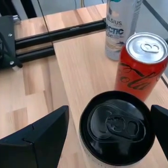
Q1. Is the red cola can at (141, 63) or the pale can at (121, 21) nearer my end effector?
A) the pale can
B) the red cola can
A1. B

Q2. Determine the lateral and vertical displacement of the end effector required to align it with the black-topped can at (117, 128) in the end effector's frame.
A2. 4mm to the right; 12mm down

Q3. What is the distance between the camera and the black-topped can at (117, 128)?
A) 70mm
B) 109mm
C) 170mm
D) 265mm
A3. B

